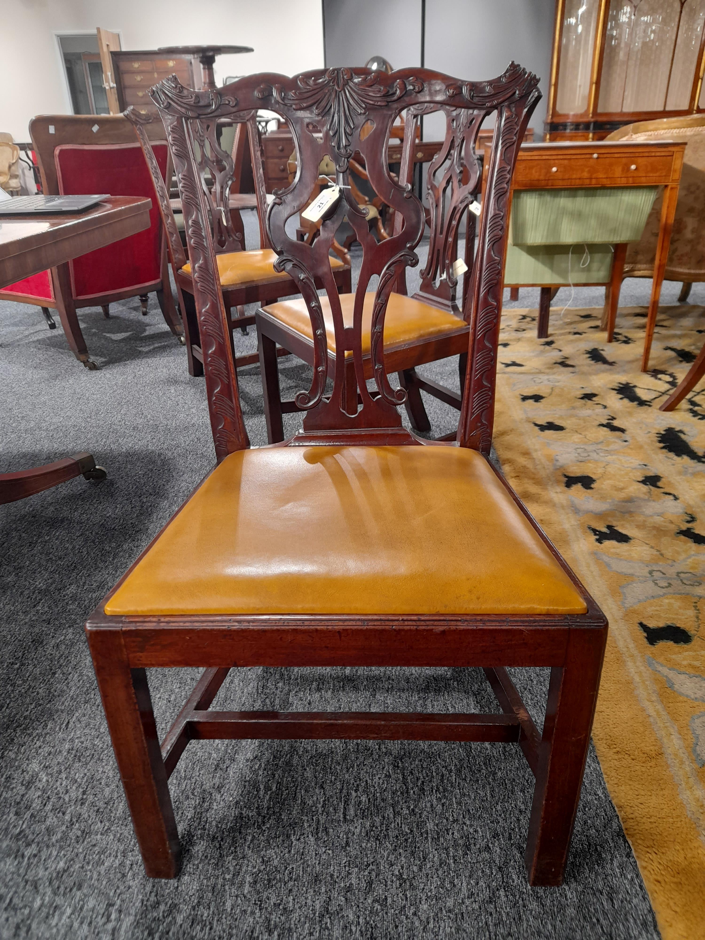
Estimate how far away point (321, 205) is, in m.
0.881
